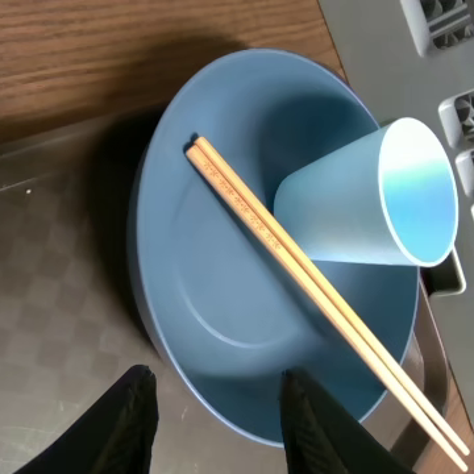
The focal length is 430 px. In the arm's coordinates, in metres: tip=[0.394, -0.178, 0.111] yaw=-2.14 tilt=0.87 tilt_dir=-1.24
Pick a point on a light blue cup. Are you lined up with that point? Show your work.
Light blue cup: pixel (366, 206)
Where the gripper would land if lowered straight down: (57, 352)
Error right in the picture ~ 0.115 m
Error up in the picture ~ 0.067 m
Picture right, in the arm's axes = (cos(yaw), sin(yaw)) = (cos(-2.14), sin(-2.14)) = (-0.539, -0.842)
Picture up, in the arm's axes = (-sin(yaw), cos(yaw)) = (0.842, -0.539)
Move = error right * picture right + error up * picture up = 0.115 * (-0.539, -0.842) + 0.067 * (0.842, -0.539) = (-0.006, -0.133) m
Target = tip + move = (0.394, -0.178) + (-0.006, -0.133) = (0.388, -0.311) m
Distance to move = sqrt((-0.006)**2 + (-0.133)**2) = 0.133 m
Lined up (within 0.02 m)? 0.133 >= 0.02, so no
